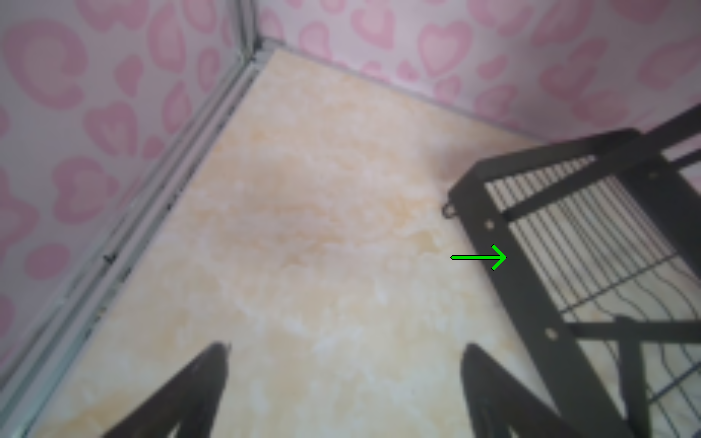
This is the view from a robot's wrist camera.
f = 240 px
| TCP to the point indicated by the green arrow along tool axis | 12.8 cm |
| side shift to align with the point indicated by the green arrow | 15.3 cm to the right |
